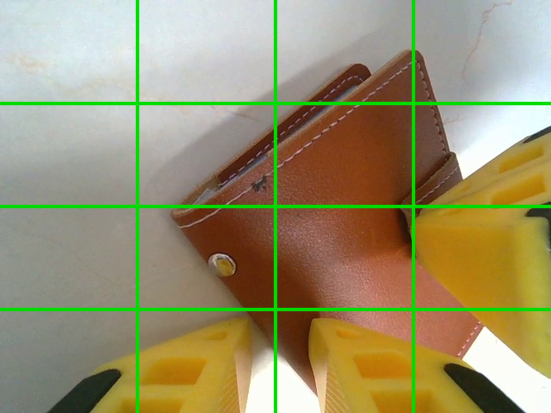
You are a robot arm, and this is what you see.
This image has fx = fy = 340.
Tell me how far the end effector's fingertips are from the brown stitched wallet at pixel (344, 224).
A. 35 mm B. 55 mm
A. 35 mm
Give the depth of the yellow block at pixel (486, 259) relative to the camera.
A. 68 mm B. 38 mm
A. 68 mm
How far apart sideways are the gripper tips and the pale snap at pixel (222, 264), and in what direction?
14 mm to the left
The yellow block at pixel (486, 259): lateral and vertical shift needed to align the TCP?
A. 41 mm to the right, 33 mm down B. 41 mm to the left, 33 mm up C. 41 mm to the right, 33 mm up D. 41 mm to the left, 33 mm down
C. 41 mm to the right, 33 mm up
